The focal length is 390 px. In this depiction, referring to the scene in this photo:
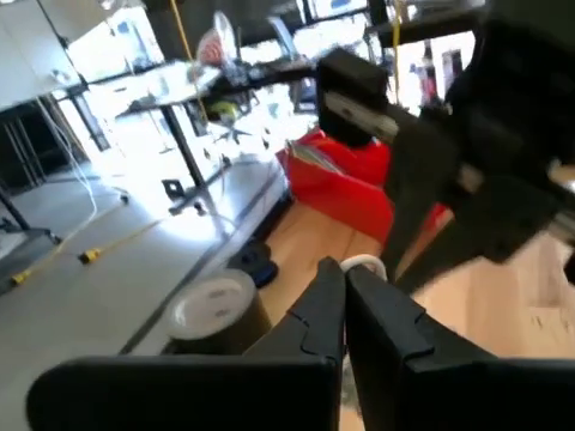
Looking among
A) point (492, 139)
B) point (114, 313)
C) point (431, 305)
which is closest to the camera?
point (492, 139)

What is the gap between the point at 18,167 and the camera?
3.89m

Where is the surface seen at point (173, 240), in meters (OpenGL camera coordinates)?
(-0.749, -0.162, -2.571)

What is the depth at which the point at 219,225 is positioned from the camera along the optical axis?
100.43 inches

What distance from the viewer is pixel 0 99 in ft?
11.47

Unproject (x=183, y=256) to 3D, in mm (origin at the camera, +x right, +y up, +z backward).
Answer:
(-617, -247, -2334)

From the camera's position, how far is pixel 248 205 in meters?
2.70

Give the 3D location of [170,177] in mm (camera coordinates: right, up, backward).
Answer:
(-1023, 330, -3446)

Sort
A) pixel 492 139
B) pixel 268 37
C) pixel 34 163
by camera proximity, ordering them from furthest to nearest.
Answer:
pixel 34 163 > pixel 268 37 > pixel 492 139

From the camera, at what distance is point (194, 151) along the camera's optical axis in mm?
3576

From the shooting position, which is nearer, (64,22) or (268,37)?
(268,37)

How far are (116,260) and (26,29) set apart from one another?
266.5 cm

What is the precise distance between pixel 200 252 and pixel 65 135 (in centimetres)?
267.4

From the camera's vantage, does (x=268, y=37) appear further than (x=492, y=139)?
Yes

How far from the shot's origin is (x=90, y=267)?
2.56 m

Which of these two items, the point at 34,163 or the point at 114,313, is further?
the point at 34,163

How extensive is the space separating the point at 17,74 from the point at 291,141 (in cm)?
400.7

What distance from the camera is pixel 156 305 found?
6.467 feet

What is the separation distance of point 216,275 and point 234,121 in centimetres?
326.4

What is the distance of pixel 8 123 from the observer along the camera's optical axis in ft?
12.41

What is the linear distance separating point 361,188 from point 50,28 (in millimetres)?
4469

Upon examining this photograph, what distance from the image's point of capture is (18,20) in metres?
3.63

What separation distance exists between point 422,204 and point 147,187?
12.263ft
